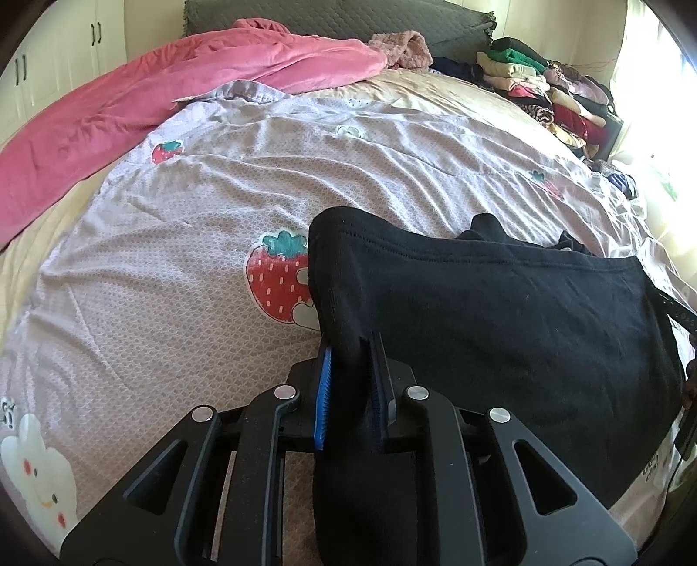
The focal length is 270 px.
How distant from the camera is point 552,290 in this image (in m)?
0.160

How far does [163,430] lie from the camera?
98 mm

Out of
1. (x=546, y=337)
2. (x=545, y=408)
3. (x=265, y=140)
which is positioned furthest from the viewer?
(x=265, y=140)

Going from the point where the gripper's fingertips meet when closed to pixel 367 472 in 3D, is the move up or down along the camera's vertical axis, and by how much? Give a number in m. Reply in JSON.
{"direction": "down", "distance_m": 0.045}

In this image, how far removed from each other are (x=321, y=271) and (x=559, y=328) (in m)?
0.158

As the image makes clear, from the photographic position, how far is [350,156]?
0.257 meters

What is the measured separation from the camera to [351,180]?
22.8 cm

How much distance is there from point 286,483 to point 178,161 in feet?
1.120

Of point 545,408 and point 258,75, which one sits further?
point 258,75

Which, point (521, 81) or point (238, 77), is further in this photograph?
point (521, 81)

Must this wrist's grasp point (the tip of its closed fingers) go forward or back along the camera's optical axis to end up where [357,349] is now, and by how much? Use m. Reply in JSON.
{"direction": "back", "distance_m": 0.021}

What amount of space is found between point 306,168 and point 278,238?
95 millimetres

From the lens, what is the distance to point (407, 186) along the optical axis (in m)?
0.235

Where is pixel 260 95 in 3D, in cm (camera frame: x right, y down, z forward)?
(-17.7, -36.8, 43.1)

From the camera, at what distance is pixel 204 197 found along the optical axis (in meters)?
0.211

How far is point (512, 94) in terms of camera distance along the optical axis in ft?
3.428

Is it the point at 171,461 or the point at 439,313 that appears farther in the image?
the point at 439,313

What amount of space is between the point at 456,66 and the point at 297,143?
1.652 m

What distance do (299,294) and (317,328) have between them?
0.024 m

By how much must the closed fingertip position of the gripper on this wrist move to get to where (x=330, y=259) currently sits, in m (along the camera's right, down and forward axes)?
(-0.008, -0.044, 0.001)

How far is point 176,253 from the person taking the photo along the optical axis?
169 millimetres

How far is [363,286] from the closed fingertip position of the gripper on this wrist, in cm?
3.1

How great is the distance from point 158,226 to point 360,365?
199 millimetres

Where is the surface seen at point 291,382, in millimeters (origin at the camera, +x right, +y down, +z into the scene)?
(-19, 35, 84)

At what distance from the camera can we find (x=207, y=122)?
366mm

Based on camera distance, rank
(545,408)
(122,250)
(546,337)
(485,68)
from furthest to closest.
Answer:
(485,68) → (122,250) → (546,337) → (545,408)

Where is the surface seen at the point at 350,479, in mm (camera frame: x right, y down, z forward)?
(1, 82, 86)
